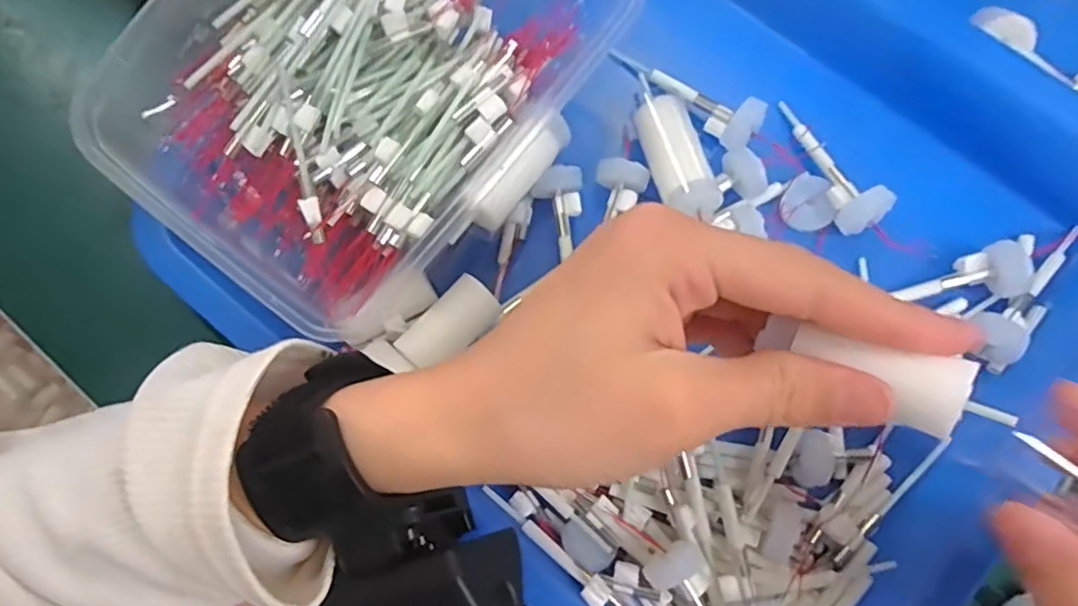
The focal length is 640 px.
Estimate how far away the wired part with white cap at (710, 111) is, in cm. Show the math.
Opposite edges: (611, 56), (766, 109)
Actual size ≈ 6.6 cm
Apparent size = √((766 − 611)² + (109 − 56)²) = 164 px
Depth = focal length × actual size ÷ apparent size = 640 × 6.6 ÷ 164 = 25.8 cm
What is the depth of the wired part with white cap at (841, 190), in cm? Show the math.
Opposite edges: (778, 107), (894, 203)
Actual size ≈ 6.0 cm
Apparent size = √((894 − 778)² + (203 − 107)²) = 151 px
Depth = focal length × actual size ÷ apparent size = 640 × 6.0 ÷ 151 = 25.4 cm
